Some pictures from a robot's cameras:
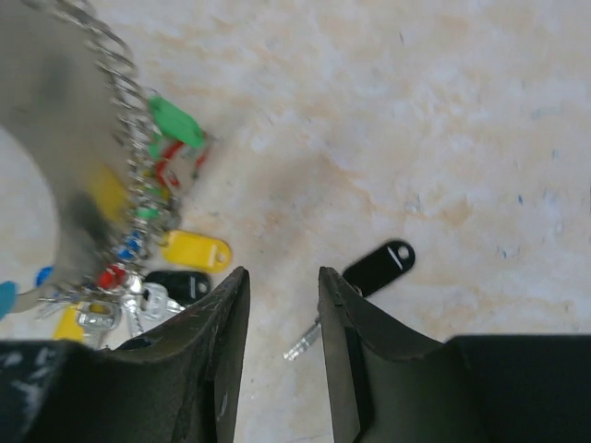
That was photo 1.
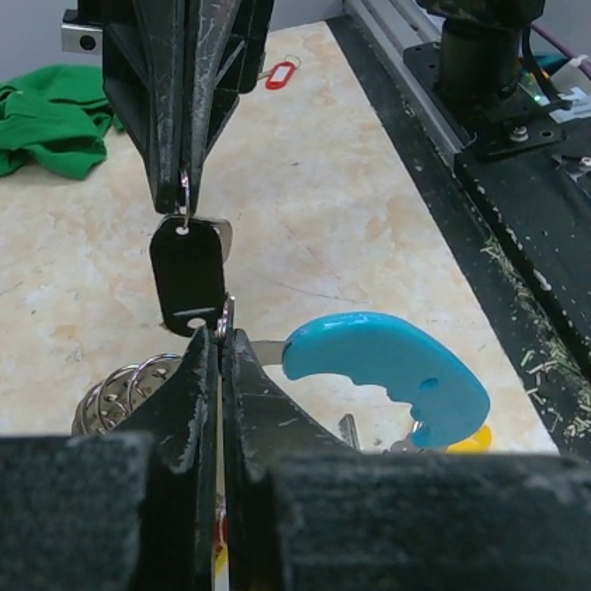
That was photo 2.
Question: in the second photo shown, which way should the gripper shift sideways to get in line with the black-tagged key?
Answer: left

